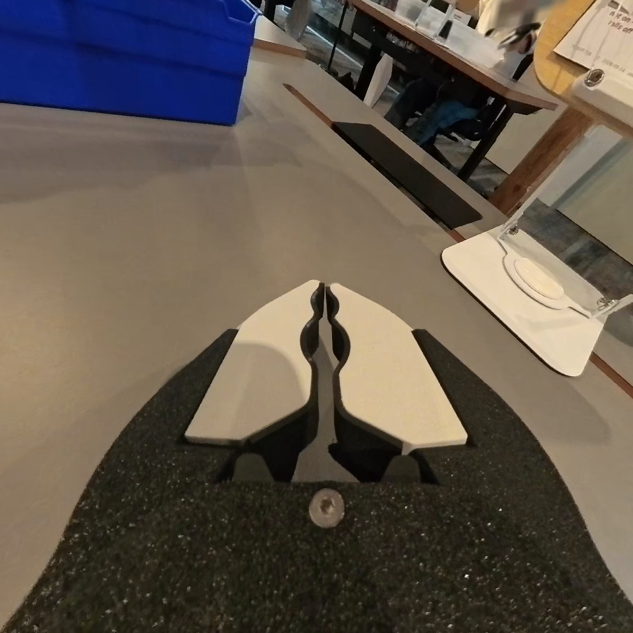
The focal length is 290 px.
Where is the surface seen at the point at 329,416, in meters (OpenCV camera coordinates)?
(0.008, 0.056, 0.168)

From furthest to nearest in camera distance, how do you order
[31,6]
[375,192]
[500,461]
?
[375,192] > [31,6] > [500,461]

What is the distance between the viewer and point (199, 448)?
64 mm

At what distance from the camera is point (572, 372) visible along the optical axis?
0.253 metres

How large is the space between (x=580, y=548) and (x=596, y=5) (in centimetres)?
39.2

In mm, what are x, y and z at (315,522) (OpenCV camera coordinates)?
(0, 33, 49)

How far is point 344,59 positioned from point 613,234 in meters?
3.933

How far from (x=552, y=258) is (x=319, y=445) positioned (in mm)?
424

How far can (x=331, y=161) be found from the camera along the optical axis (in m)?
0.361

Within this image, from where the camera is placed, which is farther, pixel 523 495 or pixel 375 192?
pixel 375 192

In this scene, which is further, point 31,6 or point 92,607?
point 31,6

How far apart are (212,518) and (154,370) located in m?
0.125

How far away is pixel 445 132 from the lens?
6.537ft

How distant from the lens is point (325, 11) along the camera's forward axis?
4242 mm

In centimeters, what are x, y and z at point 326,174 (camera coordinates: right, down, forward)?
(1.3, -16.8, 33.5)

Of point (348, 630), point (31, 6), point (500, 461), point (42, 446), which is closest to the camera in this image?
point (348, 630)

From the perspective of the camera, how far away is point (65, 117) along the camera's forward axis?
249 mm

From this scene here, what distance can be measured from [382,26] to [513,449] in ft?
7.650

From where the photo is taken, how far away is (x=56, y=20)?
0.681ft

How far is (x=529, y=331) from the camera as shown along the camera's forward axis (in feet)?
0.887

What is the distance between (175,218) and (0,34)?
0.166 m

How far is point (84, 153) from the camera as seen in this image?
23.1cm
